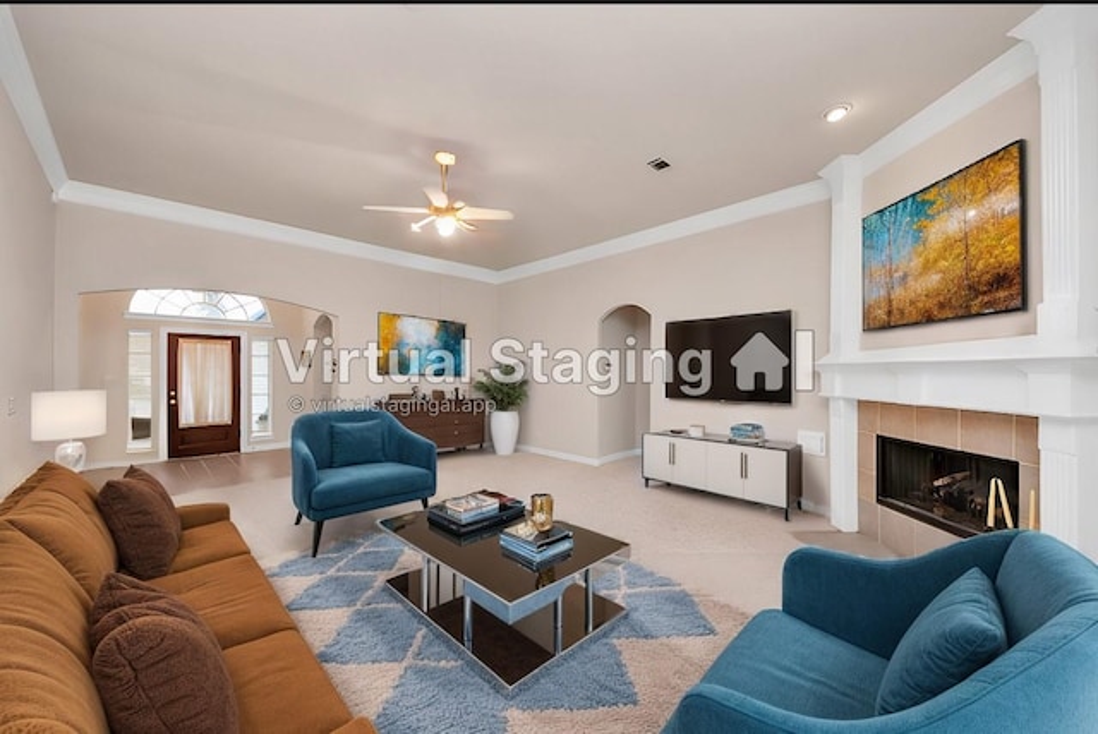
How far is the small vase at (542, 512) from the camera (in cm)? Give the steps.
Endpoints: (541, 492), (541, 533)
Physical span ≈ 20.3 cm
Apparent span = 533 - 492 = 41 px
Focal length ≈ 450 px
Depth = focal length * physical span / apparent span = 450 * 20.3 / 41 = 222.8 cm
